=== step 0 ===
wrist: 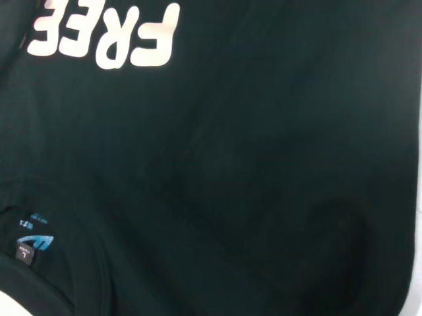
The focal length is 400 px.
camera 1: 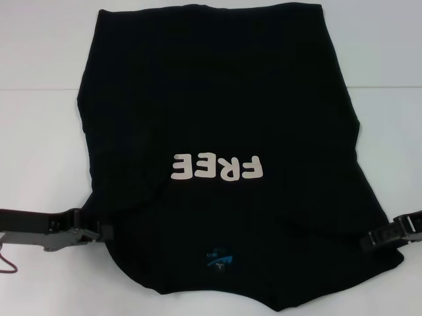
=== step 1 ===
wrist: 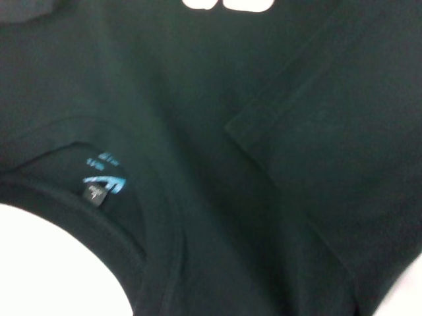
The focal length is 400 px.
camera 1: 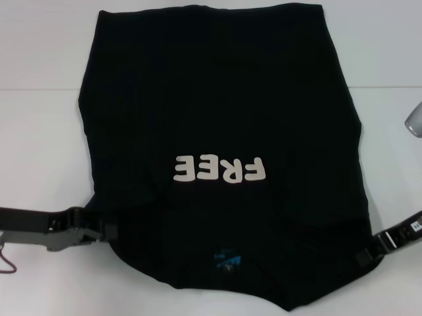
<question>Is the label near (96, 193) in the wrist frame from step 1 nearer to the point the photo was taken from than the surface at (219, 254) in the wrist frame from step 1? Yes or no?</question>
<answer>No.</answer>
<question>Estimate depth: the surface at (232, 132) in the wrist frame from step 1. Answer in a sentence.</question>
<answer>The surface at (232, 132) in the wrist frame from step 1 sits 24.8 centimeters from the camera.</answer>
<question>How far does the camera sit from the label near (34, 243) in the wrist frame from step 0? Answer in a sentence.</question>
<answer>The photo places the label near (34, 243) in the wrist frame from step 0 at a depth of 29.5 centimeters.</answer>
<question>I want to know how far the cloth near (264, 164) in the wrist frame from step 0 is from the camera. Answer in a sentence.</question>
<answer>From the lens, the cloth near (264, 164) in the wrist frame from step 0 is about 23.0 centimeters away.</answer>
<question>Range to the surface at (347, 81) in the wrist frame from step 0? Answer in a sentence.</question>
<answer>The range from the camera to the surface at (347, 81) in the wrist frame from step 0 is 21.8 centimeters.</answer>
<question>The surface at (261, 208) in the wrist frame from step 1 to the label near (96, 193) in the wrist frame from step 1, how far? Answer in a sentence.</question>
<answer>The actual distance between the surface at (261, 208) in the wrist frame from step 1 and the label near (96, 193) in the wrist frame from step 1 is close to 12.4 centimeters.</answer>
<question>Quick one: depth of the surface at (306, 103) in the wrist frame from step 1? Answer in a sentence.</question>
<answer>The estimated depth of the surface at (306, 103) in the wrist frame from step 1 from the camera is 23.0 centimeters.</answer>
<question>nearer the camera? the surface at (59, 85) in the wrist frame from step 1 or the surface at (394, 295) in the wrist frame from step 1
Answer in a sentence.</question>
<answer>Comparing the surface at (59, 85) in the wrist frame from step 1 and the surface at (394, 295) in the wrist frame from step 1, the smaller distance from the camera belongs to the surface at (394, 295) in the wrist frame from step 1.</answer>
